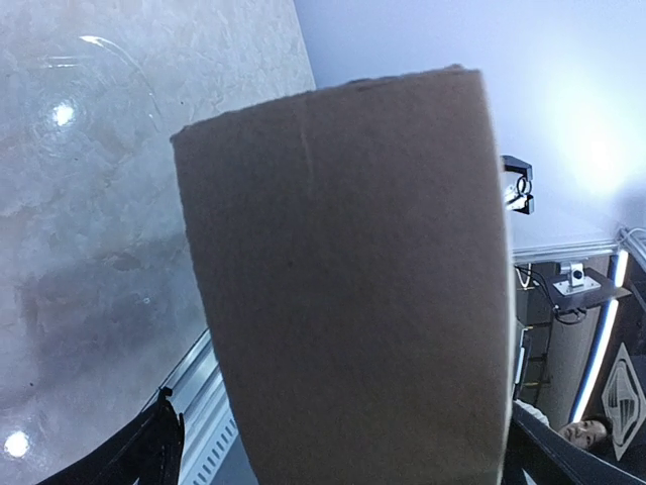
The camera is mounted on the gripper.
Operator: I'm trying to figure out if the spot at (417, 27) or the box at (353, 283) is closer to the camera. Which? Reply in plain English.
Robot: Looks like the box at (353, 283).
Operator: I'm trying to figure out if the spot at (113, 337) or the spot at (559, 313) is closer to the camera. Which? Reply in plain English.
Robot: Looks like the spot at (113, 337).
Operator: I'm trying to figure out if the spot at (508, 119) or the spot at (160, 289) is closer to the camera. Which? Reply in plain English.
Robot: Looks like the spot at (160, 289).
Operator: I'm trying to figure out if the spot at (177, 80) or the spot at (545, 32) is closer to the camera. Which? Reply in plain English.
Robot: Looks like the spot at (177, 80).
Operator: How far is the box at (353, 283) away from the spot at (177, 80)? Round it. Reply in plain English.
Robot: Looks like 35 cm.
